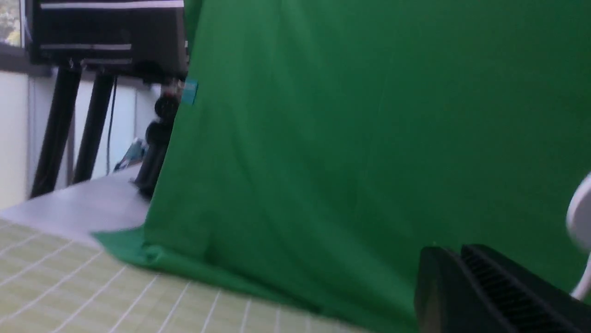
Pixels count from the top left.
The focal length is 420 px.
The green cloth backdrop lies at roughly 65 cm from the camera.
